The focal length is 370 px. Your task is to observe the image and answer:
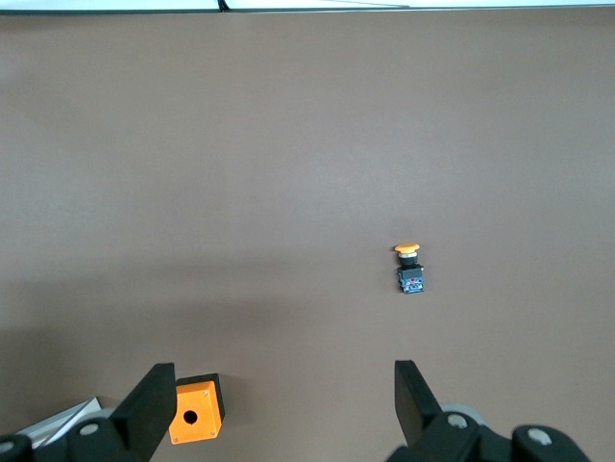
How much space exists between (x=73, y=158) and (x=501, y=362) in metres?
0.801

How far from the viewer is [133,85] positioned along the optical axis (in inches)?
23.87

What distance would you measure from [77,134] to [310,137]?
1.265 ft

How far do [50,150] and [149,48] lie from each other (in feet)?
0.770

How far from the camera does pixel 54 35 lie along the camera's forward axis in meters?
0.600

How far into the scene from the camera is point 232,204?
2.027 feet

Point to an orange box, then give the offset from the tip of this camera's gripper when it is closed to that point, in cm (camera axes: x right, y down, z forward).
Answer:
(196, 409), offset (-16.3, 21.3, 40.5)

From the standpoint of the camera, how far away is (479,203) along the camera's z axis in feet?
2.045

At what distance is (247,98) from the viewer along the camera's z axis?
0.610m

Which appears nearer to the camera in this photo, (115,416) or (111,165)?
(115,416)

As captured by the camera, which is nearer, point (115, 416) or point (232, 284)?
point (115, 416)

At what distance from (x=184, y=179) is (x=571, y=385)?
29.56 inches

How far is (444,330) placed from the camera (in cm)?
63.3

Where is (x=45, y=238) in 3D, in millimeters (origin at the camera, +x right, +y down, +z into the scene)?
(-441, 10, 616)

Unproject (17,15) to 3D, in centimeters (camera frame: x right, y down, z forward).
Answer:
(-47.1, -34.9, 59.8)

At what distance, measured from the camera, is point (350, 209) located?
0.621m

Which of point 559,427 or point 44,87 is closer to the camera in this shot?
point 44,87

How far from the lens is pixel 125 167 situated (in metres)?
0.613
